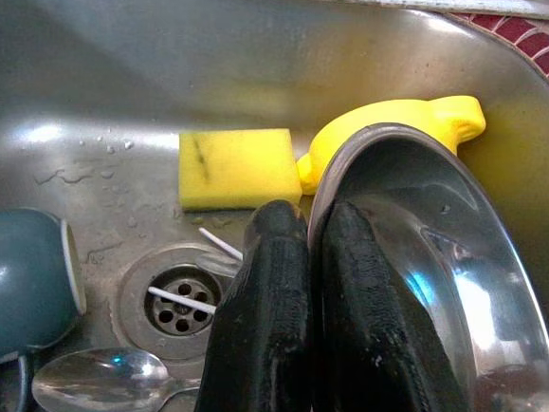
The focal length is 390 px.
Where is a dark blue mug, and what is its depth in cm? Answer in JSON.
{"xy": [17, 285], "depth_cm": 16.3}
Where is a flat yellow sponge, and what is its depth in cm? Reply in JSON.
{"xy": [236, 167], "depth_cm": 28.3}
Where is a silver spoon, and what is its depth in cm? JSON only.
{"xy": [101, 384], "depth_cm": 19.1}
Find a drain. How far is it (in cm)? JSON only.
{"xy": [175, 308], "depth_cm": 24.1}
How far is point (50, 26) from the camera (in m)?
0.246
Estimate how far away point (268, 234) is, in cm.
7.9
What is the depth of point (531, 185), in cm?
21.1
